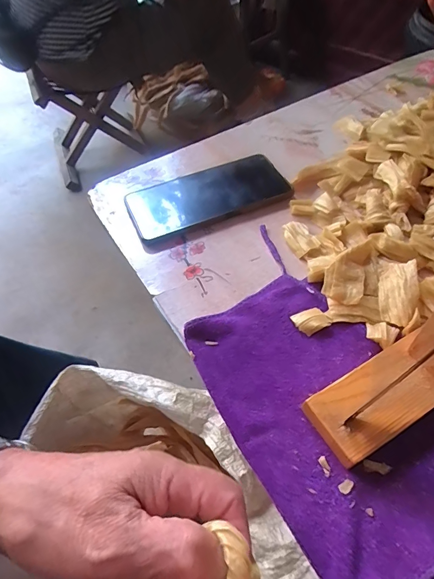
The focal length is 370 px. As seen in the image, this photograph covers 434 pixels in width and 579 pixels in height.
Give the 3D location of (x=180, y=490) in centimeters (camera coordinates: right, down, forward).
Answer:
(-1.8, 10.1, 18.7)

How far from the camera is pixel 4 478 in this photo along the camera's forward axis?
0.182 metres

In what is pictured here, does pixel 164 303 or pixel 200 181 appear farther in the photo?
pixel 200 181

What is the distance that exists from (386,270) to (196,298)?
0.164 metres

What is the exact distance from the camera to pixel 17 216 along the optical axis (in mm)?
1114

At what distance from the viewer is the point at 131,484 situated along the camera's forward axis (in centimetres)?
17.8

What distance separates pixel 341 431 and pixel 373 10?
60.08 inches

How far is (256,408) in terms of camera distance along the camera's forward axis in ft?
0.840

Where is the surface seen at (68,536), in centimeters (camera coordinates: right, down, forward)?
(-6.4, 10.7, 16.1)

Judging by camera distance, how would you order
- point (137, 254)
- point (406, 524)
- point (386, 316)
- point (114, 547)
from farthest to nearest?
point (137, 254), point (386, 316), point (406, 524), point (114, 547)

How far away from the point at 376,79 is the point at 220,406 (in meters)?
0.527

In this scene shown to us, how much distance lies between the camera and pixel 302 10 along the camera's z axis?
1.355 meters

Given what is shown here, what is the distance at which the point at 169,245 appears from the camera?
1.179 ft

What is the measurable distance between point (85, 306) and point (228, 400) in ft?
2.474

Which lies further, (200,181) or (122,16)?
(122,16)

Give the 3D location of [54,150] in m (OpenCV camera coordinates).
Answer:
(-0.582, -0.496, 1.323)

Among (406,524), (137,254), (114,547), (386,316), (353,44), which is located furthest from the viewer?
(353,44)

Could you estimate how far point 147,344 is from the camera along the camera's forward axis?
2.741 feet

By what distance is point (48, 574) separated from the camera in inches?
6.23

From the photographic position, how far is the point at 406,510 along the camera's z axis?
218 millimetres

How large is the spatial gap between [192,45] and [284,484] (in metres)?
1.246

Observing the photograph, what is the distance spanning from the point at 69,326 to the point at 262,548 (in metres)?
0.725
